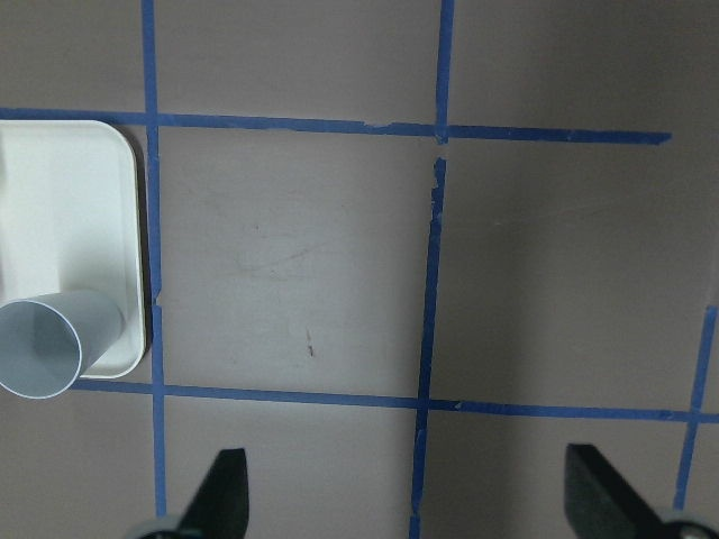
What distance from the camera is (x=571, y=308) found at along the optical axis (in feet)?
1.475

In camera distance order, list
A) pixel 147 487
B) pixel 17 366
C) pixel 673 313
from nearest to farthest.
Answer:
1. pixel 17 366
2. pixel 673 313
3. pixel 147 487

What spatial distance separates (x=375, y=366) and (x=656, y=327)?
0.806 ft

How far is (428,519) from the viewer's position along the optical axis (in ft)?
1.613

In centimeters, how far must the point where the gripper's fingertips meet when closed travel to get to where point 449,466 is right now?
35.0

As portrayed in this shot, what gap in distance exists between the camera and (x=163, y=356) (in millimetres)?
471

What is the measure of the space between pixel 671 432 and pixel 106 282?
52.0 cm

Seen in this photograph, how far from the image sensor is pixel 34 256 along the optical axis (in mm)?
454

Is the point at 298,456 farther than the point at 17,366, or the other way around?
the point at 298,456

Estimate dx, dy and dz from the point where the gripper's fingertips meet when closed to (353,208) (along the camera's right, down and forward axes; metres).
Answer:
(-0.020, -0.111, 0.280)

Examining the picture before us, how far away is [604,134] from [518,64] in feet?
0.296

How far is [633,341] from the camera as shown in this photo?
453mm

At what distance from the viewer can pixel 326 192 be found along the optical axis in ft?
1.439

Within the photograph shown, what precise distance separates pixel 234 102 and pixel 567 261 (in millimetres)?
308

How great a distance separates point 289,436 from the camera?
48.1 centimetres

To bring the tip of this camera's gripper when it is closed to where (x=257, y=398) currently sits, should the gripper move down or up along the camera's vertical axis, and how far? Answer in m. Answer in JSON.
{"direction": "down", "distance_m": 0.058}

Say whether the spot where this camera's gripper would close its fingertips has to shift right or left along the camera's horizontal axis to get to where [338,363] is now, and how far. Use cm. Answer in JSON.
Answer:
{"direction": "left", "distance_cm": 3.4}

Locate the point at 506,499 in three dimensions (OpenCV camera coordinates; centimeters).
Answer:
(13.3, 21.2, 48.5)

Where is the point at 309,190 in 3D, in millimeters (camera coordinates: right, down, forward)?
(-45, -69, 439)

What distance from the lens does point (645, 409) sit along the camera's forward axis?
1.522 ft

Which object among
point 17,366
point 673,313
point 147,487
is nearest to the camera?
point 17,366

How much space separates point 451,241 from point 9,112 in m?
0.387

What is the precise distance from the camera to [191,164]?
438mm

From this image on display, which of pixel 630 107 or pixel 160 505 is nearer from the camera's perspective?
pixel 630 107

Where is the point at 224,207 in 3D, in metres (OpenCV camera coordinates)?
(-0.118, -0.055, 0.444)

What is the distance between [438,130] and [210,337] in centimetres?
26.7

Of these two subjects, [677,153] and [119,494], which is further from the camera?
[119,494]
